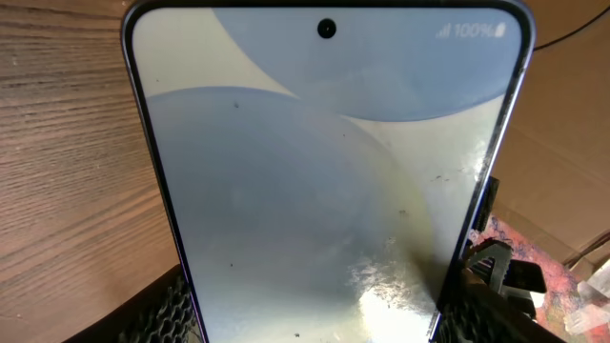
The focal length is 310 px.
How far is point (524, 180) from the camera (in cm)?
75.4
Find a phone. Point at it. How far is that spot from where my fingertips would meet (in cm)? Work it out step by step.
Where the fingertips would meet: pixel (302, 281), depth ≈ 9.5 cm
Phone: pixel (325, 105), depth ≈ 6.2 cm
Ahead = object depth - fingertip depth = 6.2 - 9.5 = -3.3 cm
Right of the fingertips ≈ 0.5 cm
Down from the fingertips ≈ -4.7 cm
Straight-line distance = sqrt(ahead^2 + right^2 + down^2) = sqrt((-3.3)^2 + 0.5^2 + (-4.7)^2) = 5.8 cm
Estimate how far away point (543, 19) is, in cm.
64.7
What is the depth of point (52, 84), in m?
0.14
